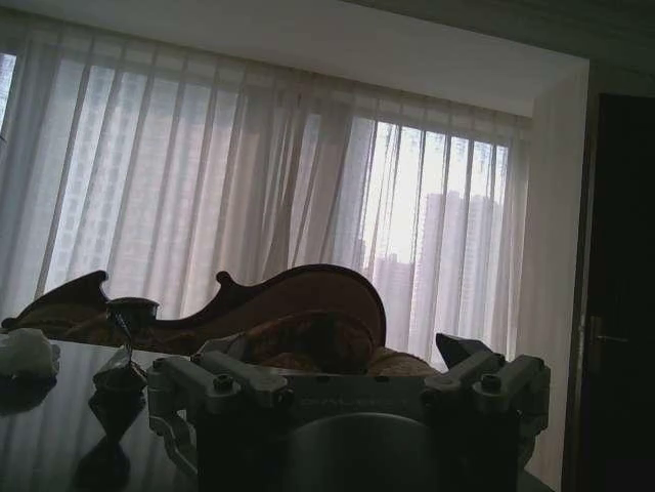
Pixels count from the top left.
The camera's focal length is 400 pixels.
Looking at this photo, would you say point (x=205, y=104) is nearer to the camera than point (x=597, y=119)?
A: Yes
B: No
B
Could you estimate how far point (x=579, y=222) is from the camera?
A: 1.81m
B: 0.84m
A
Less than 6m between the lens and point (x=336, y=123)?
A: Yes
B: No
A
